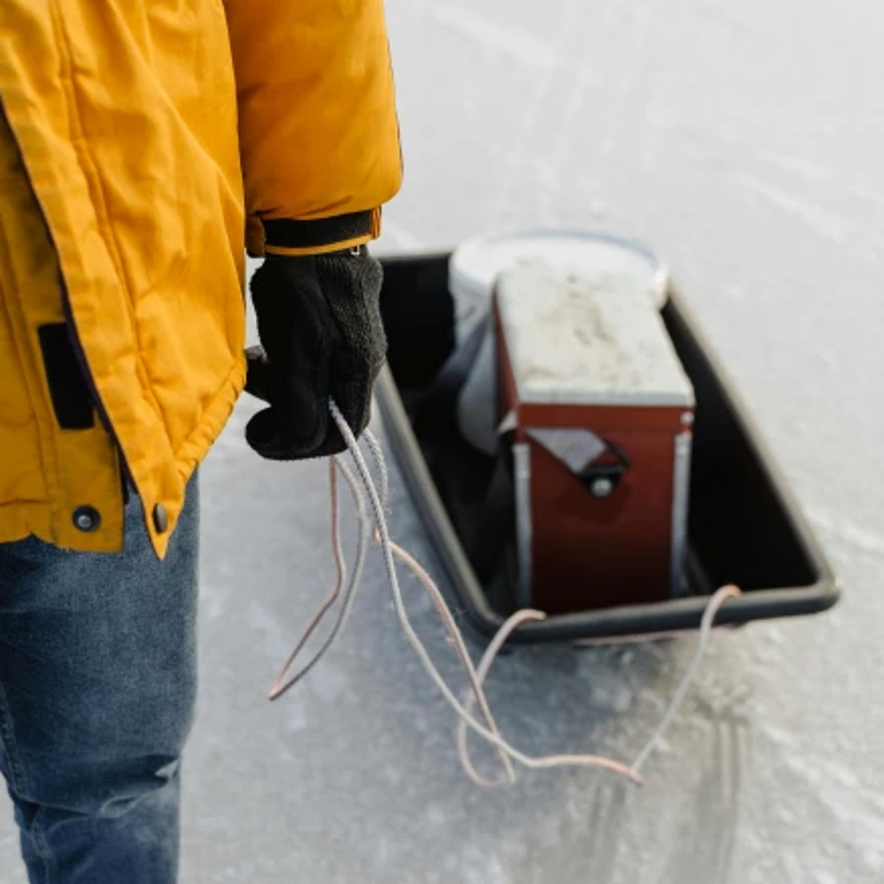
Measured from the camera, the black glove is 6 feet away.
